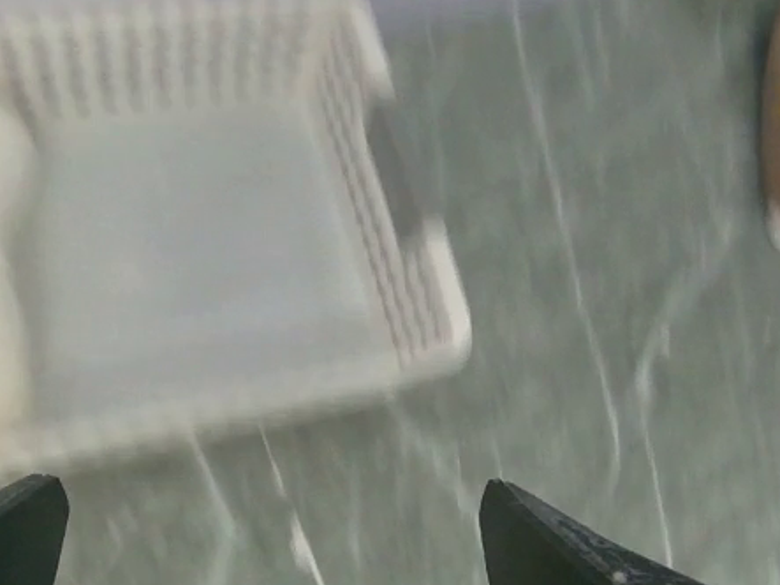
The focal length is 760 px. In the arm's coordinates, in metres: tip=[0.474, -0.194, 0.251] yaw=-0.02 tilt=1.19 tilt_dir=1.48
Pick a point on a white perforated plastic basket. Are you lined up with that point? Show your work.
White perforated plastic basket: pixel (201, 92)
Spot straight below the gripper: (196, 581)
Gap right in the picture ≈ -0.013 m
Gap up in the picture ≈ 0.265 m
Picture right, in the arm's axes = (cos(yaw), sin(yaw)) = (cos(-0.02), sin(-0.02)) = (1.000, -0.020)
Picture up, in the arm's axes = (-sin(yaw), cos(yaw)) = (0.020, 1.000)
Move = gap right × picture right + gap up × picture up = -0.013 × (1.000, -0.020) + 0.265 × (0.020, 1.000) = (-0.008, 0.265) m
Goal = tip + move = (0.474, -0.194) + (-0.008, 0.265) = (0.466, 0.071) m
Length of the move = √((-0.008)² + 0.265²) = 0.265 m
Lined up (within 0.02 m)? 0.265 ≥ 0.02, so no
